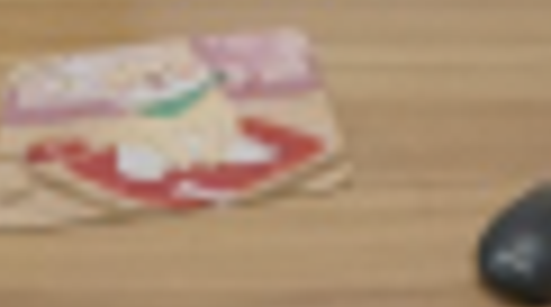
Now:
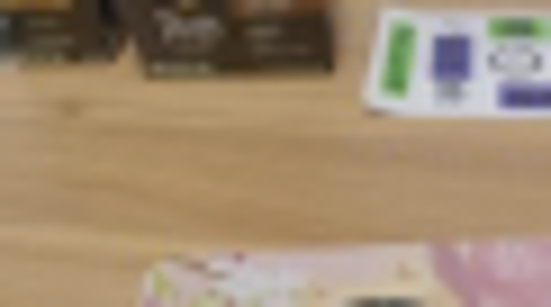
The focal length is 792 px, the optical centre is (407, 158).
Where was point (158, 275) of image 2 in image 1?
[19, 71]
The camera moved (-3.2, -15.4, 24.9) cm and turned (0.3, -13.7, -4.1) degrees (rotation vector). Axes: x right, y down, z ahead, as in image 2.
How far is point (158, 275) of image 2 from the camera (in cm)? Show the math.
Match in image 1: (19, 71)
Lens distortion: too large to triangulate
Depth by eye ~ 42.3 cm
